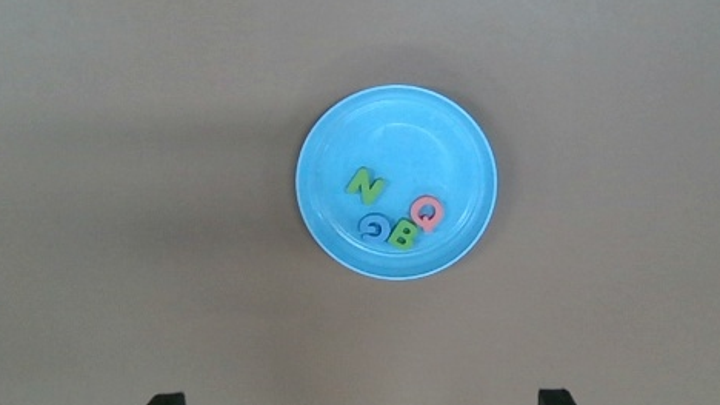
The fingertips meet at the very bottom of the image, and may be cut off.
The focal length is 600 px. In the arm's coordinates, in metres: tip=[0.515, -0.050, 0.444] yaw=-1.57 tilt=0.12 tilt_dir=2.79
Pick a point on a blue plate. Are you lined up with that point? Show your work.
Blue plate: at (396, 173)
Spot straight below the gripper: (404, 141)
Offset right in the image ~ -0.009 m
Offset up in the image ~ -0.033 m
Image right, in the arm's axes = (cos(yaw), sin(yaw)) = (cos(-1.57), sin(-1.57)) = (0.001, -1.000)
Image up, in the arm's axes = (-sin(yaw), cos(yaw)) = (1.000, 0.001)
Move = offset right * image right + offset up * image up = -0.009 * (0.001, -1.000) + (-0.033) * (1.000, 0.001) = (-0.033, 0.009) m
Goal = tip + move = (0.515, -0.050) + (-0.033, 0.009) = (0.482, -0.041) m
Length of the move = sqrt((-0.033)**2 + 0.009**2) = 0.034 m
Lined up (within 0.02 m)? 0.034 >= 0.02, so no
